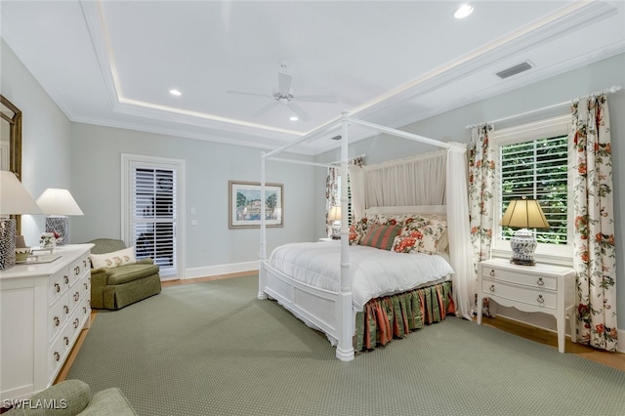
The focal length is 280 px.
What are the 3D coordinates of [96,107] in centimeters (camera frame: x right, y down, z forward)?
(-311, -144, 404)

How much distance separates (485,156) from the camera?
134 inches

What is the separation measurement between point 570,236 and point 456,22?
2.38 meters

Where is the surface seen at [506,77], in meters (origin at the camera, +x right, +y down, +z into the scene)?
(2.13, -1.43, 3.09)

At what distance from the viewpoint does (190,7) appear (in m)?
2.21

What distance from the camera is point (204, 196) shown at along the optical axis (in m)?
5.46

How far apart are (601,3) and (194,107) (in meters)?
4.56

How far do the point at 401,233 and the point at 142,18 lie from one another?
3.47 meters

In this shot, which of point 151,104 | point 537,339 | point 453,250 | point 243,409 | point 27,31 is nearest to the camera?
point 243,409

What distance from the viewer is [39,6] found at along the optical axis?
2.09 m

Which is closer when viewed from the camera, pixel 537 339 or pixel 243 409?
pixel 243 409

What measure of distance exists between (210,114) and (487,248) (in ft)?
14.8

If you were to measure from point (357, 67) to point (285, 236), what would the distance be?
13.8 ft

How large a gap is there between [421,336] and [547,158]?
7.69 feet

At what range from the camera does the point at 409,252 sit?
3.40 m

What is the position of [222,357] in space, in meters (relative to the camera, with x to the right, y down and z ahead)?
(-0.80, 1.33, 2.49)

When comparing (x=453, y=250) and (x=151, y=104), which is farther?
(x=151, y=104)

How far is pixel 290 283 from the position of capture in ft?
11.1

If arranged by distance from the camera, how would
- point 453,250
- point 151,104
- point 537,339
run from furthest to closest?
point 151,104
point 453,250
point 537,339

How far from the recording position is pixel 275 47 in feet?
8.91

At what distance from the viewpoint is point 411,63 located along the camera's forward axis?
3047 mm

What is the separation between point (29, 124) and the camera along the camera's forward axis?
2.88 meters

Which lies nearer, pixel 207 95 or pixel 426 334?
pixel 426 334
